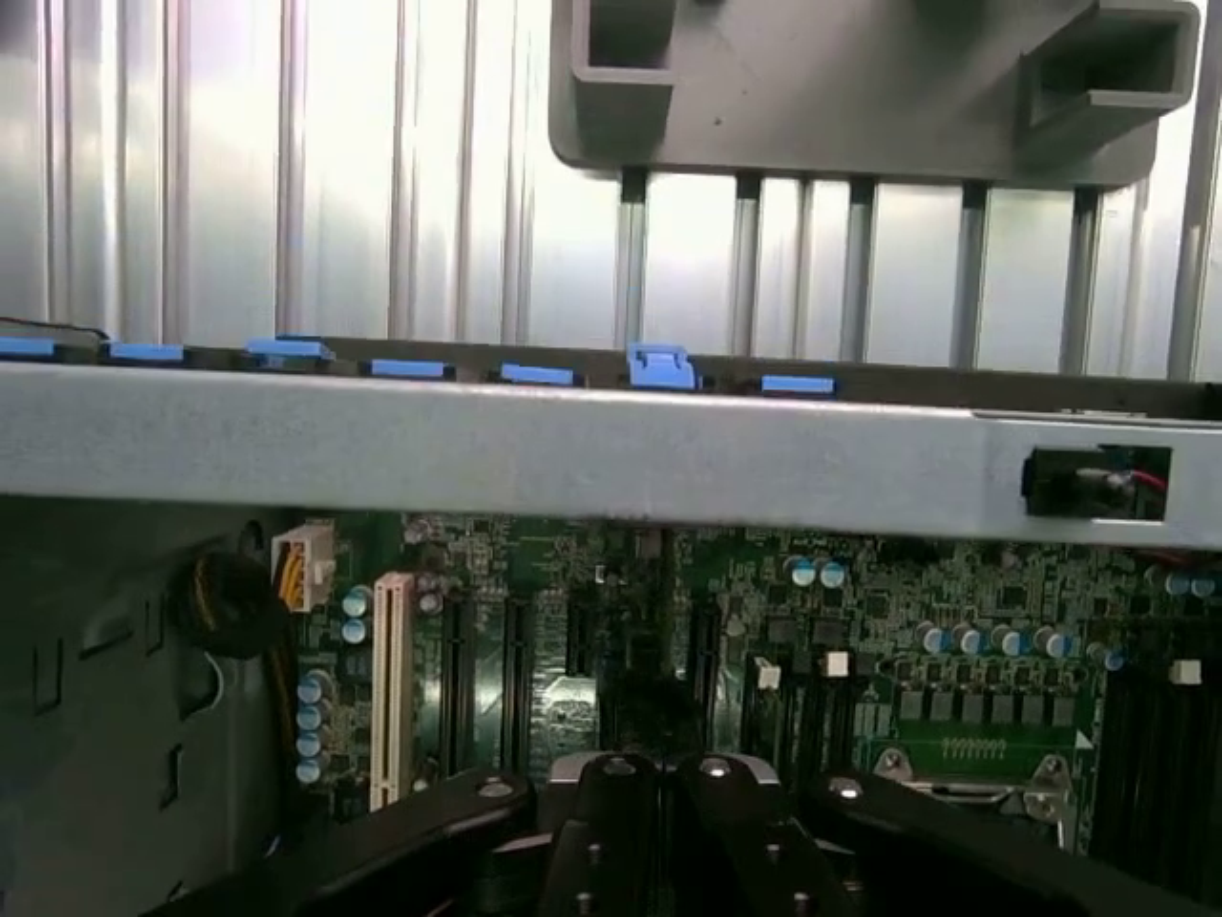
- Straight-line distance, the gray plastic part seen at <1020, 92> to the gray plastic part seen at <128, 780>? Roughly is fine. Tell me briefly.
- Around 0.33 metres, point to point.
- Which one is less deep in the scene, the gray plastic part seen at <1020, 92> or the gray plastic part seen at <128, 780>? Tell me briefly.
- The gray plastic part seen at <128, 780>.
